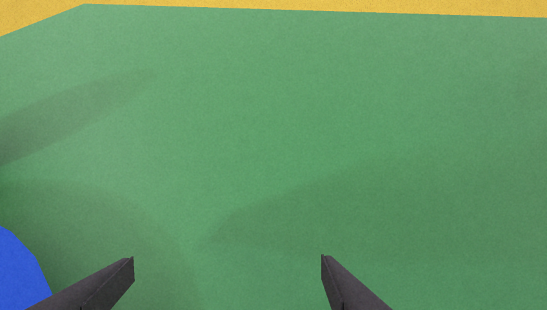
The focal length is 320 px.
- Between point (399,283) and point (339,192), which is at greater depth?
- Point (339,192) is the more distant one.
- How far is point (242,277) from me, looking through this camera? Measure in m.
- Its depth is about 0.132 metres.
- So how far away from us is point (491,44) in this picture? Measure in m.
- 0.320 metres or so.
- Estimate the camera's range to point (398,223). Measure in m.
- About 0.151 metres from the camera.
- Compute the depth of point (146,268) in camera coordinates. Measure in m.
- That's 0.136 metres.
- If I drew a straight line from point (399,283) to point (146,268), how long would it be? Measure in m.
- Roughly 0.107 metres in a straight line.
- Checking: how far is point (439,306) from my camera right now? Measure in m.
- I'd estimate 0.120 metres.
